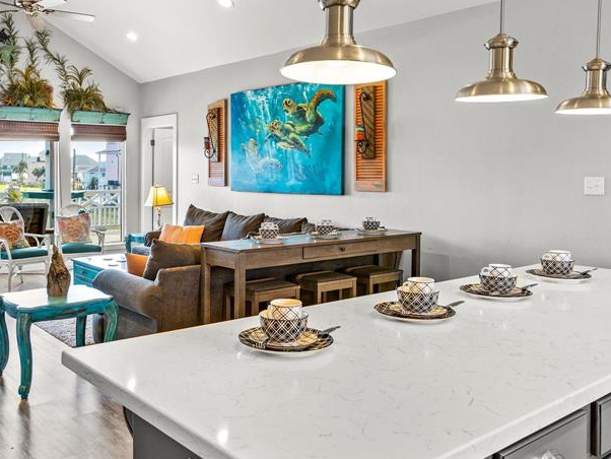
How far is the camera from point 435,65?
5.24 m

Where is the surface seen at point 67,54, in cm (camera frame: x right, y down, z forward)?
(-335, -247, 789)

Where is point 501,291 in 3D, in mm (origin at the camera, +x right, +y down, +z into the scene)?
(751, 237, 2470)

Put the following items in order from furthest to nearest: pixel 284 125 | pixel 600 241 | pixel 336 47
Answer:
pixel 284 125, pixel 600 241, pixel 336 47

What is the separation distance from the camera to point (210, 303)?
4.32m

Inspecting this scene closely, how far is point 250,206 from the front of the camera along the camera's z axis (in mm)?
7143

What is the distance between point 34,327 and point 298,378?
4127 millimetres

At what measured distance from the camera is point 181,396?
131 cm

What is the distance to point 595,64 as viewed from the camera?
8.51ft

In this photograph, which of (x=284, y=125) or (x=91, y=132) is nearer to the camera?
(x=284, y=125)

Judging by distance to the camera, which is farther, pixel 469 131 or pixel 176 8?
pixel 176 8

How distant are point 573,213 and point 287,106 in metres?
3.09

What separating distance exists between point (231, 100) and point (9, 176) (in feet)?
10.7

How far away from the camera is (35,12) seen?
15.8 feet

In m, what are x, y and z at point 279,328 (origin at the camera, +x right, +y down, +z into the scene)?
(-0.08, 0.27, 1.67)

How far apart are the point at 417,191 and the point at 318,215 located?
1266 millimetres

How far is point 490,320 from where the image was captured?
2130 mm

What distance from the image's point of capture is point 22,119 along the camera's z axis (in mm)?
7507

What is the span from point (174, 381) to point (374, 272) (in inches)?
152

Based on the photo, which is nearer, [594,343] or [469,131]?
[594,343]

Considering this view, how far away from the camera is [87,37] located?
785 centimetres

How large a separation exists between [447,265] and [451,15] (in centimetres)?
210

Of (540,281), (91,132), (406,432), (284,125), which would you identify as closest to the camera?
(406,432)
